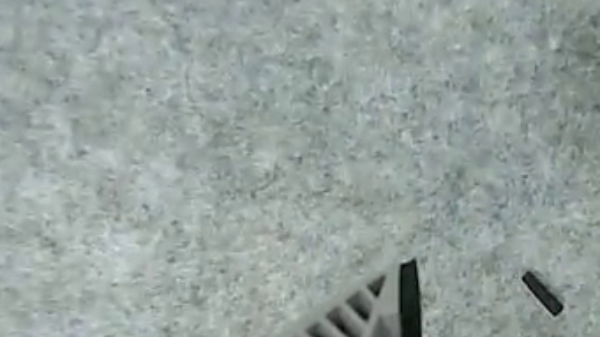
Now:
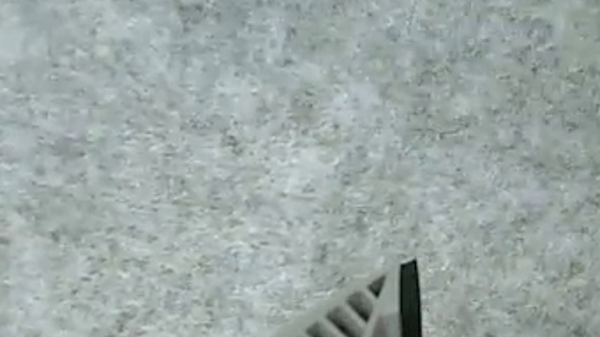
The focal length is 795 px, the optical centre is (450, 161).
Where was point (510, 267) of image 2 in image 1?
hidden
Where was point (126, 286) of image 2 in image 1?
out of view
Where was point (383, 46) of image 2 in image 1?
[170, 117]
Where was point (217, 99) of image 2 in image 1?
[23, 204]
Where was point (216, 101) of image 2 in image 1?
[21, 206]
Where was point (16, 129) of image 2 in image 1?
out of view
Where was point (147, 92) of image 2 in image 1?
out of view
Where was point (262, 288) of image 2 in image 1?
out of view
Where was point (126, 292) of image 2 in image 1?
out of view
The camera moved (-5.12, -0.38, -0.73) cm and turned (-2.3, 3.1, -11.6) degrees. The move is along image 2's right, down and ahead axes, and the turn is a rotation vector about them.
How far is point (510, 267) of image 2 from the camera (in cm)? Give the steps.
In image 1: hidden, so can't triangulate
Depth: about 19.3 cm
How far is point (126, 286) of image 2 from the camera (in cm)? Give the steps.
In image 1: out of view, so can't triangulate
Depth: about 19.4 cm
